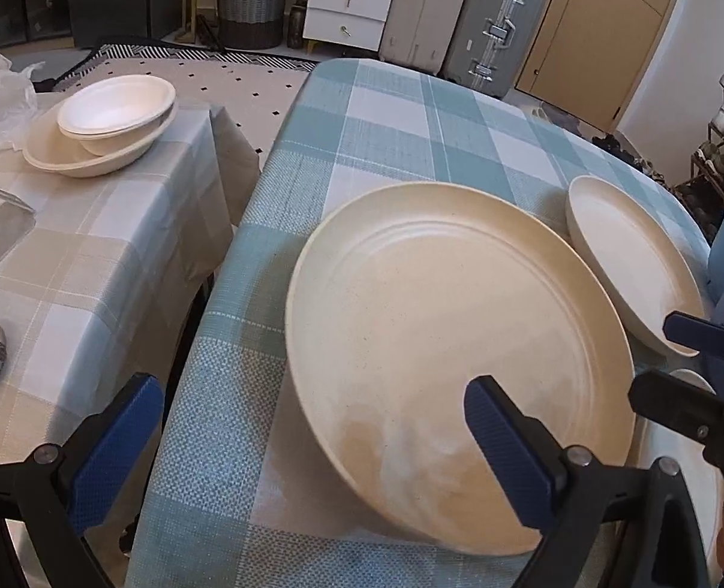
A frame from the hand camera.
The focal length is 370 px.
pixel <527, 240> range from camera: 26.7 cm.
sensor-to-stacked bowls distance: 31.2 cm.
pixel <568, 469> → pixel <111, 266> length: 38.1 cm.
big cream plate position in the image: <449, 349>
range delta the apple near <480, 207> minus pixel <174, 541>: Apple not visible.
